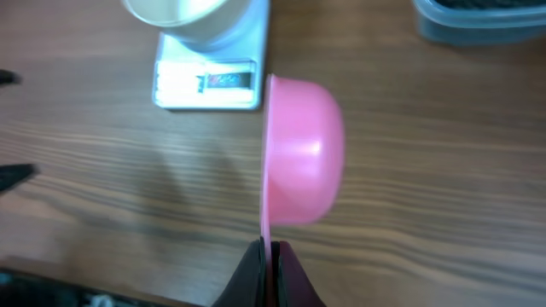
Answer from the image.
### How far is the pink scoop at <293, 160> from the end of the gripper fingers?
3.3 centimetres

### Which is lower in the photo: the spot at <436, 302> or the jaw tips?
the spot at <436, 302>

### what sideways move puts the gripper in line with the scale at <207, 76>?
8.6 centimetres left

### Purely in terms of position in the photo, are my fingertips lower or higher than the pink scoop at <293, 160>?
lower

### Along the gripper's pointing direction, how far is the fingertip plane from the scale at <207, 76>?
30.8 centimetres

